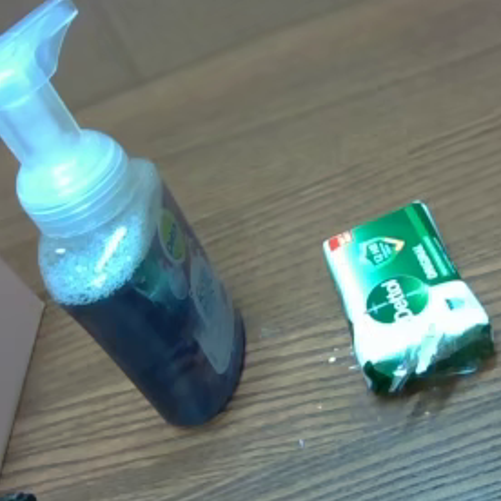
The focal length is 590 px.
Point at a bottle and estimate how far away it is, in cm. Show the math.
Location: (127, 273)
Edge pixels: (2, 37), (206, 420)
Size in pixels = √((206 - 2)² + (420 - 37)²) = 434 px
Physical size ≈ 16.9 cm
Distance from the camera = focal length × physical size / size in pixels = 590 × 16.9 / 434 = 23.0 cm
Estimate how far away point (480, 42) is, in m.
0.43
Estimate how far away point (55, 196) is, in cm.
19.9
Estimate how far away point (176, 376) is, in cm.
24.9
